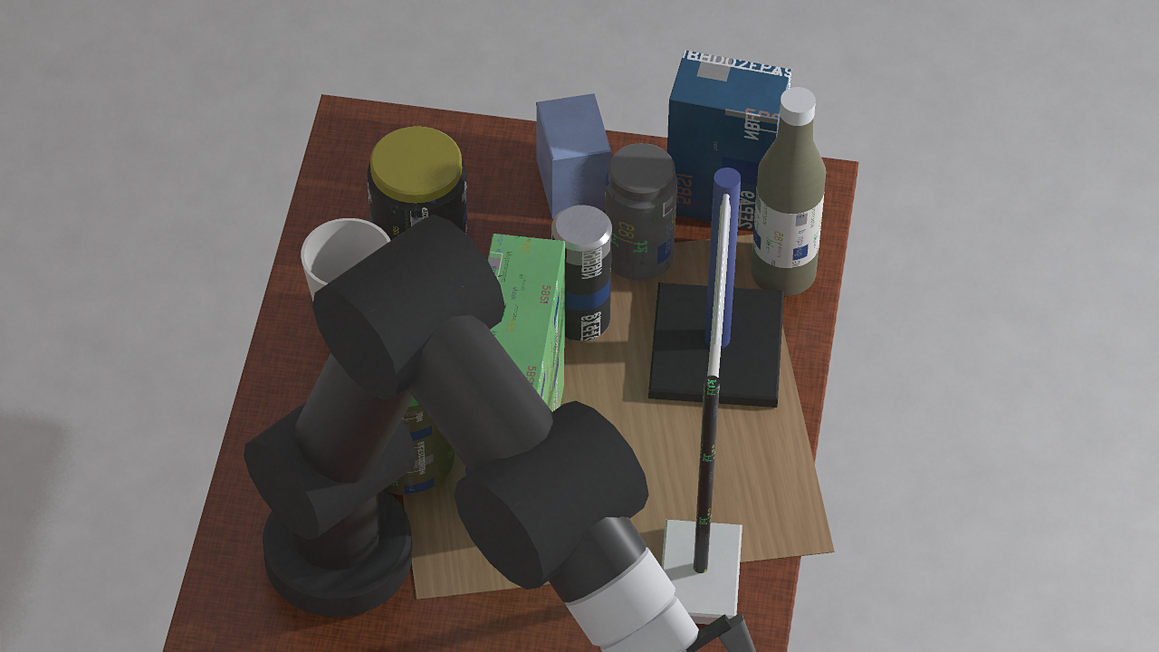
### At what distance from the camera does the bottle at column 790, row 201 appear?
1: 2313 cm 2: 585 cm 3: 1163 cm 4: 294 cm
4

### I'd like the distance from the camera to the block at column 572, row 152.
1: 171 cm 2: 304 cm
2

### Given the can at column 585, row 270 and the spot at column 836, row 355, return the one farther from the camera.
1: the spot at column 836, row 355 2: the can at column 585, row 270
1

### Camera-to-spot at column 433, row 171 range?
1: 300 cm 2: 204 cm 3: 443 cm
1

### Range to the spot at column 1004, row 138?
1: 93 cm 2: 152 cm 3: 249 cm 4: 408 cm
4

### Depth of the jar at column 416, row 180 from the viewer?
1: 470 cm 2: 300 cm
2

